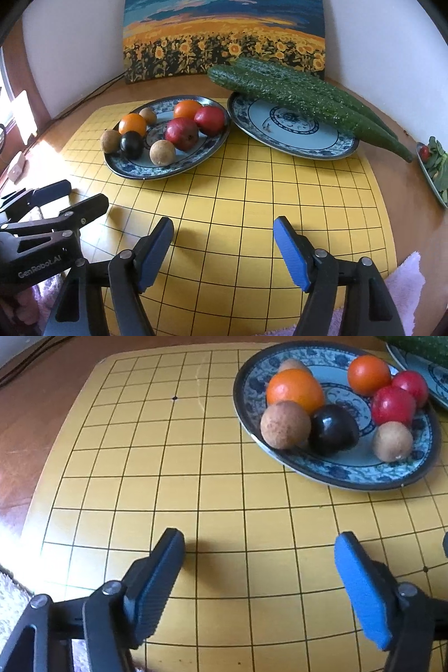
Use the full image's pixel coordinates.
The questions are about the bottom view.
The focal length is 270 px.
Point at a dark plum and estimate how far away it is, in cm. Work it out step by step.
Location: (333, 429)
Edge pixels: (322, 408), (339, 451)
Span in the image = sqrt((339 - 322)^2 + (451 - 408)^2) = 46 px
Physical span: about 2.5 cm
Depth = focal length * physical span / span in the image = 270 * 2.5 / 46 = 14.7 cm
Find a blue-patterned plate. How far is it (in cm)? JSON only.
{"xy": [422, 467], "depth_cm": 14.1}
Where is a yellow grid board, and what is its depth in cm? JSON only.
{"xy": [181, 472], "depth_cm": 14.9}
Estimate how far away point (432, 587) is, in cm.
11.1
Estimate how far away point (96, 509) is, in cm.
13.1
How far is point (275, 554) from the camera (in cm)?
12.4
